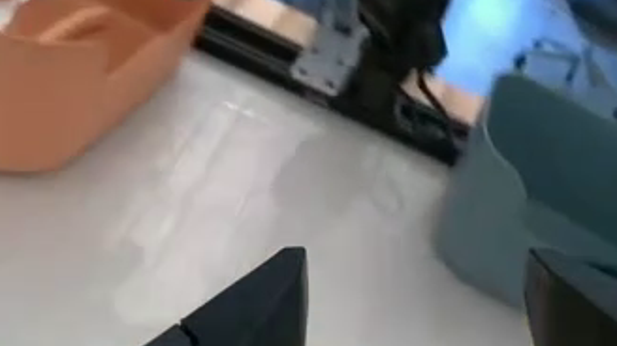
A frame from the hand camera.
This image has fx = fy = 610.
In this picture, how far from the camera is point column 350, row 21? Answer in metres. Roughly is fine. Format: JSON -> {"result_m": 0.71}
depth of point column 213, row 125
Answer in metres. Roughly is fine. Format: JSON -> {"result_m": 0.55}
Is point column 315, row 311 farther from the camera than point column 219, row 23, or is it the other way around? Format: JSON -> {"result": "point column 219, row 23"}
How far from the camera would you say point column 268, row 228 is? Answer in metres. Roughly is fine. Format: JSON -> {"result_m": 0.47}
If I'm looking through this camera, how far away is point column 437, row 217? Answer in metres. Roughly is fine. Format: JSON -> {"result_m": 0.56}
Camera distance of point column 516, row 200? Answer in metres. Roughly is fine. Format: JSON -> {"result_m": 0.43}
